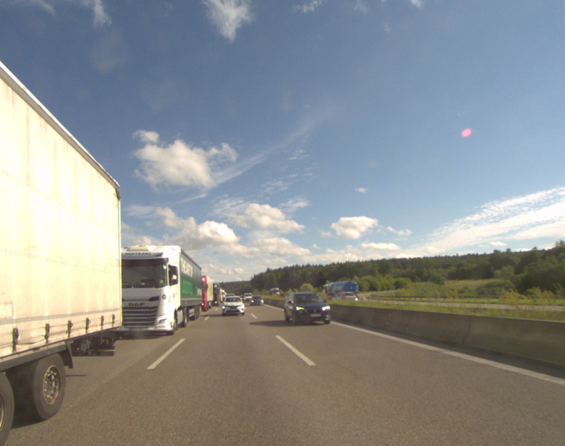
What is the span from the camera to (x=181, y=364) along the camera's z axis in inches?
339

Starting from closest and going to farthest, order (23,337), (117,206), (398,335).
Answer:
(23,337)
(117,206)
(398,335)

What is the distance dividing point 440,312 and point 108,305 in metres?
12.2

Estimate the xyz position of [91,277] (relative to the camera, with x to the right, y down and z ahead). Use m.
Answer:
(-3.20, 0.87, 5.83)

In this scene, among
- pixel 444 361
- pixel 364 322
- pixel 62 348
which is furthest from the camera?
pixel 364 322

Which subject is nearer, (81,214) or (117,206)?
(81,214)

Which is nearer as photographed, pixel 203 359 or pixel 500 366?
pixel 500 366

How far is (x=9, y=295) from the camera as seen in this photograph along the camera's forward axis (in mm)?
3485

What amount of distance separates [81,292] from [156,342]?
8.41 meters

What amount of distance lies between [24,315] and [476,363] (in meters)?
8.96

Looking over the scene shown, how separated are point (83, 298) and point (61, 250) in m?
1.02

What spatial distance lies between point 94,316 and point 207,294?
3469 cm

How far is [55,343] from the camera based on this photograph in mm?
4305

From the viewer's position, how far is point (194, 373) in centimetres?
759

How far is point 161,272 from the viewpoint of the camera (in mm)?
16019

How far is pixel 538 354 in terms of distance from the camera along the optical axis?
8.47 m

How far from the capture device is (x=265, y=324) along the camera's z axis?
66.2ft

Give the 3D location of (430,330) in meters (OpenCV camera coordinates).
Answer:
(4.85, 3.61, 12.78)

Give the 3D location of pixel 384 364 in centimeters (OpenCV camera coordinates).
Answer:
(230, 324, 852)

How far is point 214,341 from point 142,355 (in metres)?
3.25

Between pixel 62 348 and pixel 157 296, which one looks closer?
pixel 62 348

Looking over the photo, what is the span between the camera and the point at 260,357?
9.55 meters

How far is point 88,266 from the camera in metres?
5.75
